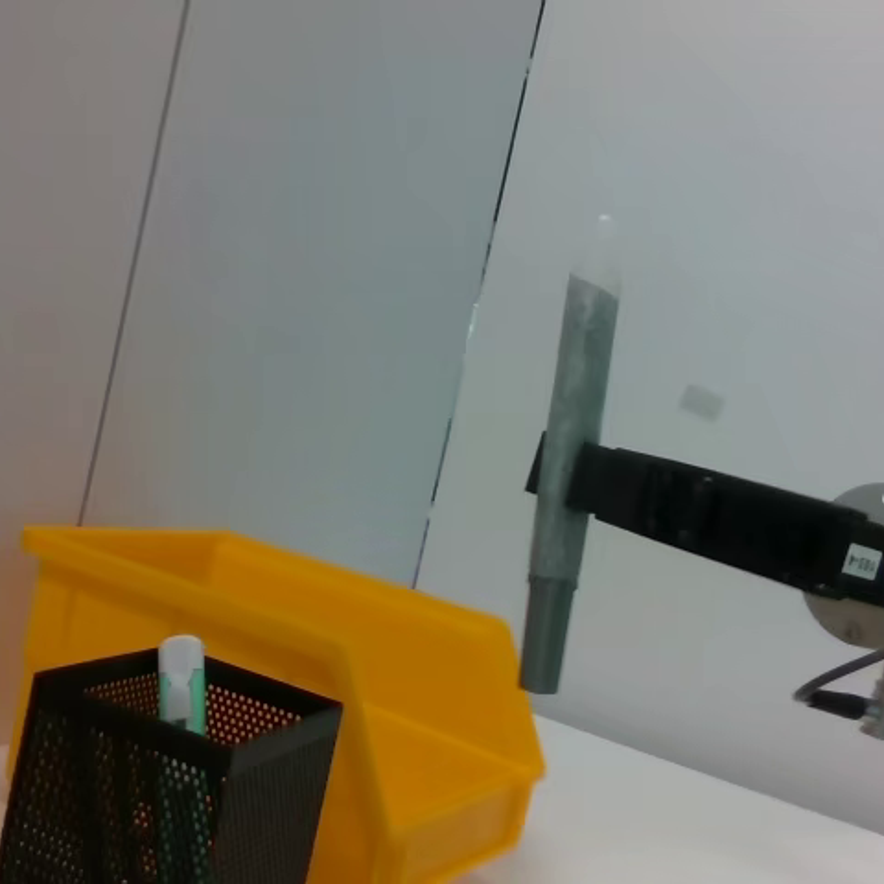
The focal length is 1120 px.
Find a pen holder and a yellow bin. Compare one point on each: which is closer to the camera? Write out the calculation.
Pen holder: pixel (122, 796), depth ≈ 31.9 cm
Yellow bin: pixel (437, 763), depth ≈ 52.7 cm
Depths: 31.9 < 52.7
Answer: pen holder
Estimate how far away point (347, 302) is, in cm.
75.6
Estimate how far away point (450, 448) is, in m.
0.925
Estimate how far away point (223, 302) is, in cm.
64.6
